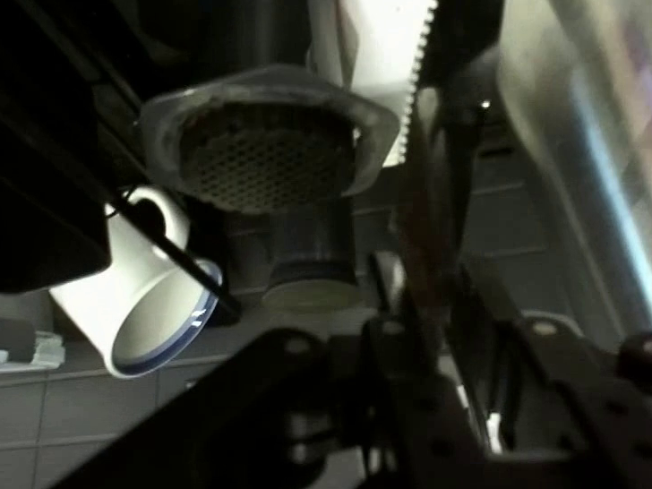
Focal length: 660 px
Relative to the camera, the spot at (99, 64) sits at a depth of 30.7 cm.
The z-distance from the camera to the spot at (347, 447) is 12.5 cm.
The depth of the spot at (373, 52) is 28.9 cm.
The spot at (328, 420) is at a depth of 12.0 cm.
Of the spot at (530, 31) and the spot at (490, 293), the more distant from the viewpoint is the spot at (530, 31).
From the lens, the spot at (295, 193) is about 26.2 cm away.
